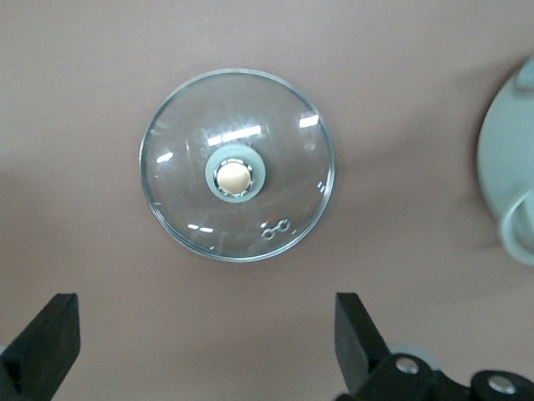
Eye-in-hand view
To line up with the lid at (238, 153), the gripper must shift right.
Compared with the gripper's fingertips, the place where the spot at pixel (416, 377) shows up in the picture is lower.
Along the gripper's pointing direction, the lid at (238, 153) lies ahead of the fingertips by 35 centimeters.
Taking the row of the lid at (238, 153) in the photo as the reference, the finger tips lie below it.
